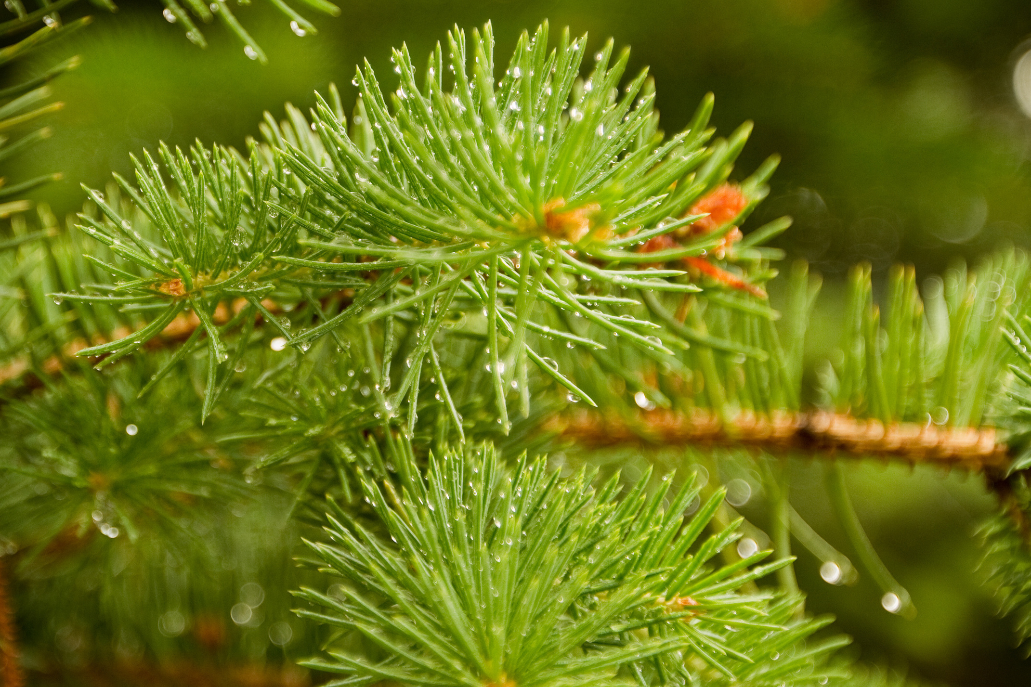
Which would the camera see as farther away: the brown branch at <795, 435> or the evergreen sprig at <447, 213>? brown branch
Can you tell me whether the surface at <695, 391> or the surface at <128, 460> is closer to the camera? surface at <128, 460>
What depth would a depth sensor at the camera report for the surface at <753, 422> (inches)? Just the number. 6.1
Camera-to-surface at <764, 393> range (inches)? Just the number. 6.1
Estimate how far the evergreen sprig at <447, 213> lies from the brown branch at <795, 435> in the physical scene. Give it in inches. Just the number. 3.1
